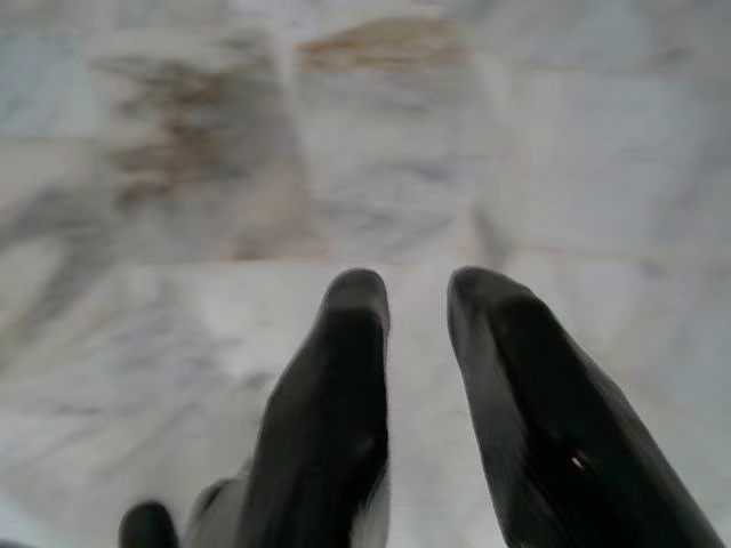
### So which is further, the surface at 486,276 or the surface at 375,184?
Of the two, the surface at 486,276 and the surface at 375,184, the farther is the surface at 375,184.

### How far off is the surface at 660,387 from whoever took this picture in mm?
The estimated depth of the surface at 660,387 from the camera is 783 millimetres.

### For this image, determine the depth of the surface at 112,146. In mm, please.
The distance between the lens and the surface at 112,146 is 860 millimetres.

